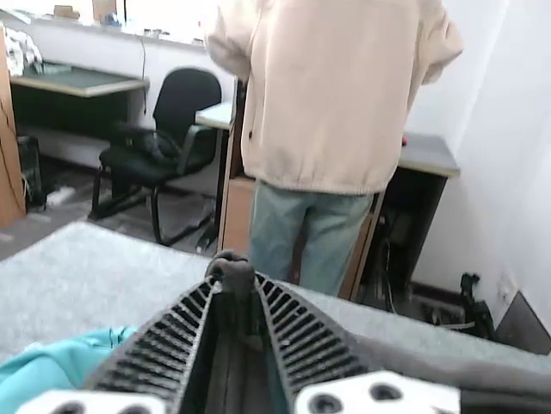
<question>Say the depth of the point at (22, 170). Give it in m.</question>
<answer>2.152m</answer>
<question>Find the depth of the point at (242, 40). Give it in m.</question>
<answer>0.844m</answer>
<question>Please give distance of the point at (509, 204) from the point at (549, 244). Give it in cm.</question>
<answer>26.0cm</answer>
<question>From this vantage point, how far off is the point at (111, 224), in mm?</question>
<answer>2137mm</answer>
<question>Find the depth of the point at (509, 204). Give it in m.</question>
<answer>1.458m</answer>
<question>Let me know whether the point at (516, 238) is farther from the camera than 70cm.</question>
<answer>yes</answer>
